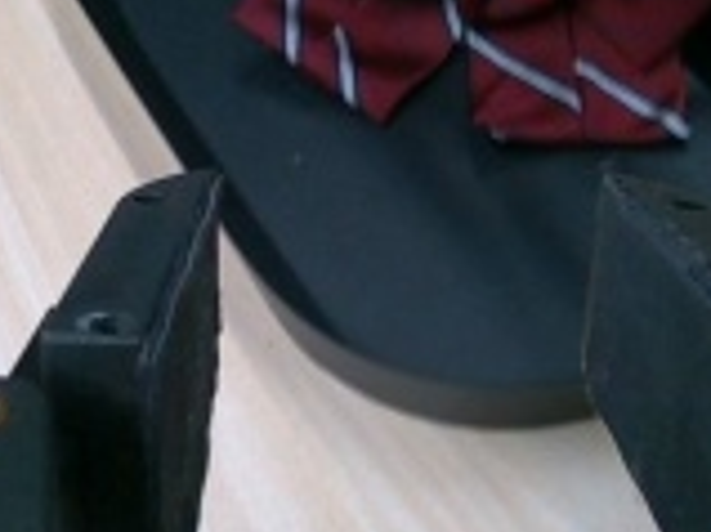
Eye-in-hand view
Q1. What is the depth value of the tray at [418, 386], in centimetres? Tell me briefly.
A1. The tray at [418, 386] lies at roughly 23.1cm from the camera.

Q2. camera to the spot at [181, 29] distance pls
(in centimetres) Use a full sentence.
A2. The camera's distance to the spot at [181, 29] comes out to 33.1cm.

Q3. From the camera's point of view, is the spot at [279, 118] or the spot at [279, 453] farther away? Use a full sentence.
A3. Of the spot at [279, 453] and the spot at [279, 118], the one with the larger depth is the spot at [279, 118].

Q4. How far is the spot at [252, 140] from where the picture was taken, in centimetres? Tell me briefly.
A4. The spot at [252, 140] is at a depth of 30.2cm.

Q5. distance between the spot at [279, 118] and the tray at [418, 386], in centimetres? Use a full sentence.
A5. The tray at [418, 386] lies at a distance from the spot at [279, 118] of about 11.2cm.

